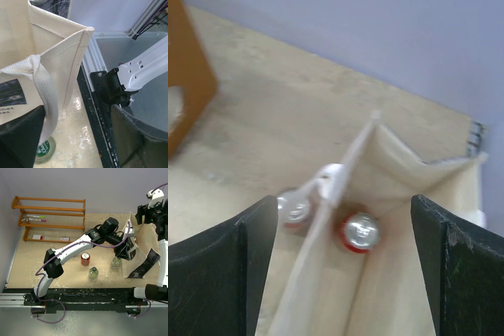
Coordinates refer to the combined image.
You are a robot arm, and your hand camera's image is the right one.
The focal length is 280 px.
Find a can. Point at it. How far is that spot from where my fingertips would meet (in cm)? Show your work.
Where the fingertips would meet: pixel (344, 199), depth ≈ 15.0 cm
Can: pixel (359, 232), depth ≈ 42.8 cm
Ahead = object depth - fingertip depth = 42.8 - 15.0 = 27.8 cm
Right of the fingertips ≈ 2.2 cm
Down from the fingertips ≈ 8.1 cm
Total distance = sqrt(ahead^2 + right^2 + down^2) = sqrt(27.8^2 + 2.2^2 + 8.1^2) = 29.0 cm
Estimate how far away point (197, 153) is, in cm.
53.1
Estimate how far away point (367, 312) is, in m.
0.440
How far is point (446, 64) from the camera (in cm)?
56.4
